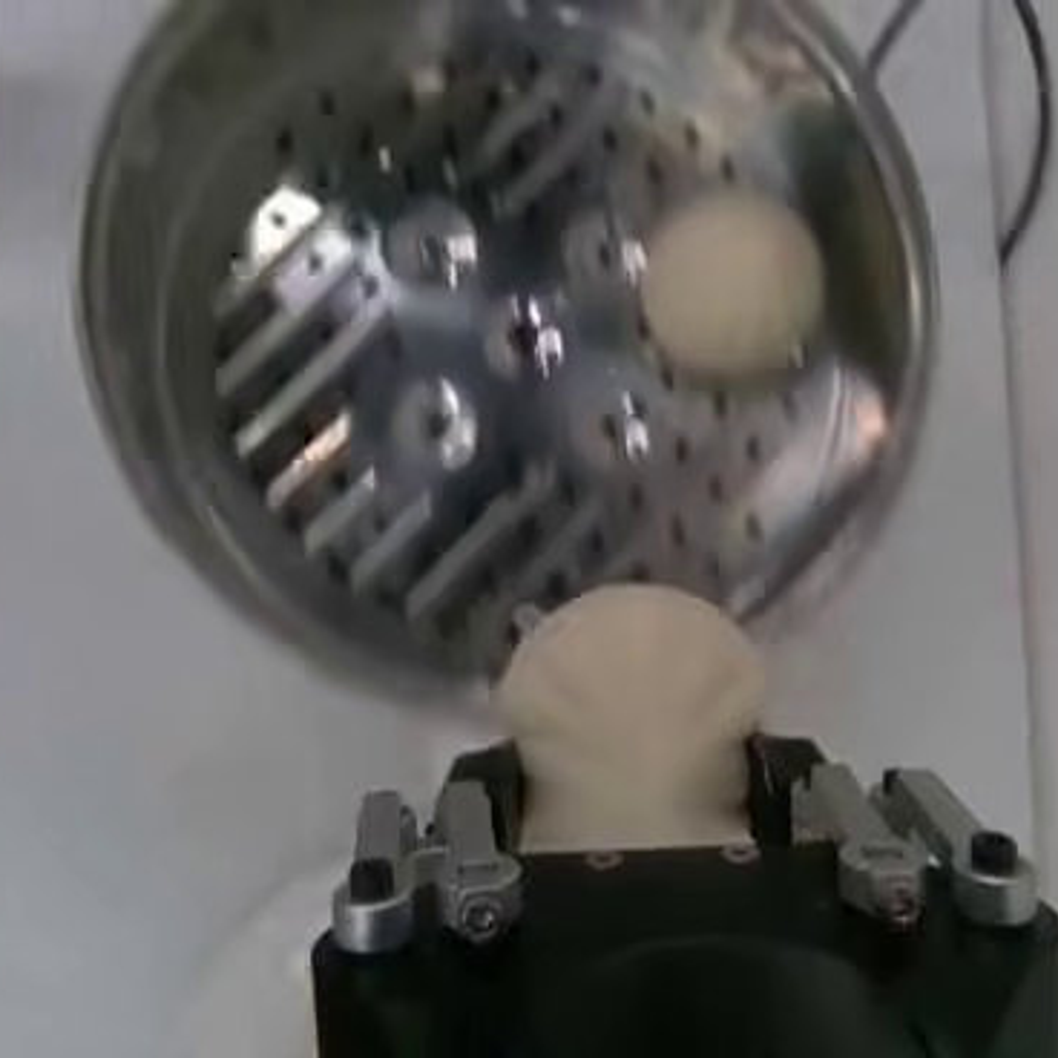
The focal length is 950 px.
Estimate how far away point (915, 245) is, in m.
0.343
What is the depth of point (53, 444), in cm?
50.2
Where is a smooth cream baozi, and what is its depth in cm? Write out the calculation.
Position in the image: (633, 691)
Opposite edges: (505, 724), (763, 713)
Span in pixels = sqrt((763 - 505)^2 + (724 - 713)^2) = 258 px
True span: about 6.6 cm
Depth = focal length * true span / span in pixels = 950 * 6.6 / 258 = 24.3 cm
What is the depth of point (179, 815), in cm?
49.6
